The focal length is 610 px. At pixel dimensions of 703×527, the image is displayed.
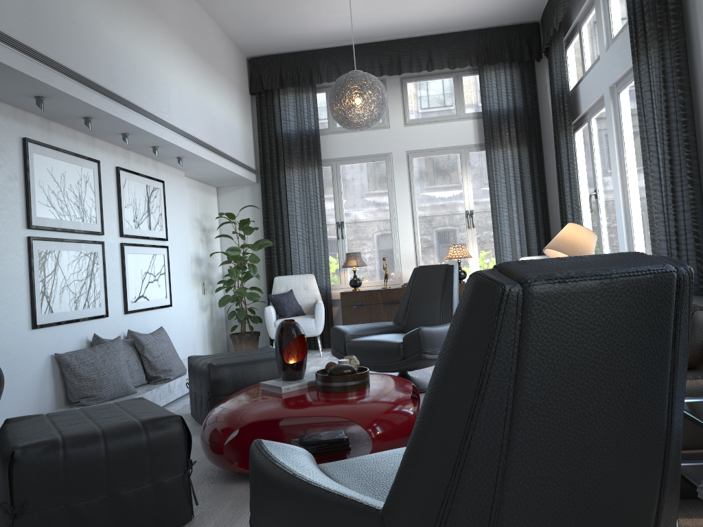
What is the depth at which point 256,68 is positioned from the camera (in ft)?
22.3

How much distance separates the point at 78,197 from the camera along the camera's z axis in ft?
12.9

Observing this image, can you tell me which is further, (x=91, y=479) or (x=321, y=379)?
(x=321, y=379)

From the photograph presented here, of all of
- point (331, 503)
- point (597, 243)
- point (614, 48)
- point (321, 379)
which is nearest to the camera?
point (331, 503)

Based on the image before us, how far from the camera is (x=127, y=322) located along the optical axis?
447cm

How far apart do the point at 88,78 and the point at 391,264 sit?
394cm

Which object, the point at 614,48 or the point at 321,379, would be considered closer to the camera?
the point at 321,379

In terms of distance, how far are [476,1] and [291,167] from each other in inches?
100

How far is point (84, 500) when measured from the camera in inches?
74.4

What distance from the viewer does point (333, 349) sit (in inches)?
165

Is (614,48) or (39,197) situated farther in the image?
(614,48)

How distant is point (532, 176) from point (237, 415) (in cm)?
476

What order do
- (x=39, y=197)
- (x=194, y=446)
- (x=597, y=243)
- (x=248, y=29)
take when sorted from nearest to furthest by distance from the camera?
1. (x=194, y=446)
2. (x=39, y=197)
3. (x=597, y=243)
4. (x=248, y=29)

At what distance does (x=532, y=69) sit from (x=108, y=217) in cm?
454

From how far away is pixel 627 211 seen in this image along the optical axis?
4660mm

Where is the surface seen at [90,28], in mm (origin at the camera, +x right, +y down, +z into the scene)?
(-1524, -1233, 3558)

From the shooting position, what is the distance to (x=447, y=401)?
88 cm

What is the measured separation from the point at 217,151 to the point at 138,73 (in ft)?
5.26

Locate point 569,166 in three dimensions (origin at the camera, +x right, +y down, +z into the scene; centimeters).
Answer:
(206, -69, 576)

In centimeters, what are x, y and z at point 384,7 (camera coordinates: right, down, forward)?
(32, -222, 581)

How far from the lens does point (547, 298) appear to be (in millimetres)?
830

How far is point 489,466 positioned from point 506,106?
19.9 ft

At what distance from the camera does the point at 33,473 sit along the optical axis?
1.83m
